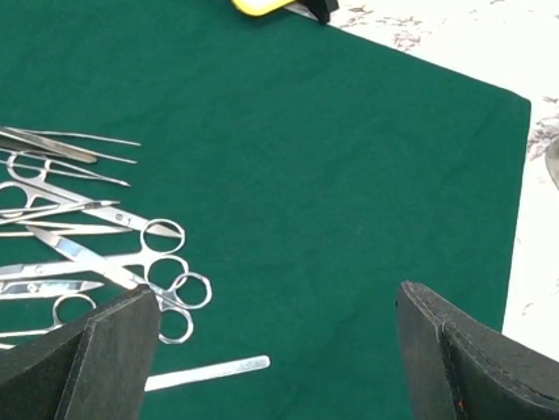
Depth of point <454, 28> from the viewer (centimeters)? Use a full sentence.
Looking through the camera, point <454, 28> is about 49.4 centimeters away.
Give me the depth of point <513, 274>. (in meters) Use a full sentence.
The range from the camera to point <513, 274> is 0.424 meters.
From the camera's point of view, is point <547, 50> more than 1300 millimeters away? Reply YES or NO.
NO.
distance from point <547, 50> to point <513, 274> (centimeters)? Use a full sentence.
The vector from point <547, 50> to point <513, 274> has a length of 24.0 centimeters.
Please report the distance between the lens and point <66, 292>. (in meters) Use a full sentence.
In this image, the depth of point <66, 292> is roughly 0.360 meters.
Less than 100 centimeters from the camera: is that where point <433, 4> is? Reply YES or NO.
YES.
